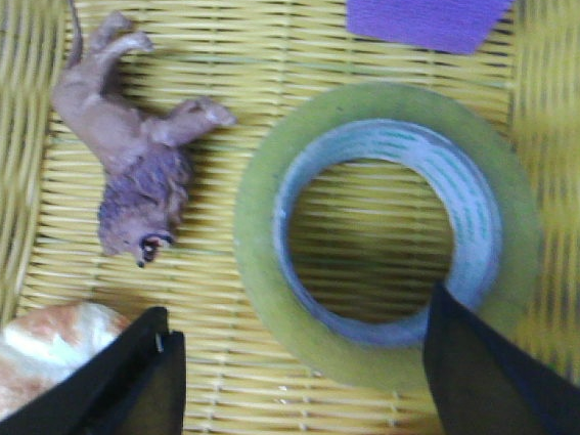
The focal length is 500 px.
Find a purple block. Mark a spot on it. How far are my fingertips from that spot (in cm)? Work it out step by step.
Where the fingertips would meet: at (304, 340), depth ≈ 11.7 cm
Purple block: at (445, 9), depth ≈ 20.2 cm
Forward = object depth − fingertip depth = 20.2 − 11.7 = 8.5 cm
Right of the fingertips ≈ 5.8 cm
Down from the fingertips ≈ -10.9 cm
Straight-line distance = √(forward² + right² + down²) = √(8.5² + 5.8² + (-10.9)²) = 15.0 cm
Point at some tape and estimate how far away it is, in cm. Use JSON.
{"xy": [413, 127], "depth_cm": 19.2}
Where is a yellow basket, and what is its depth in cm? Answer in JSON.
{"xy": [255, 39], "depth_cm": 25.0}
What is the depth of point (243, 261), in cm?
18.7
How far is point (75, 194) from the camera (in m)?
0.242
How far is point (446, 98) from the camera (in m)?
0.192
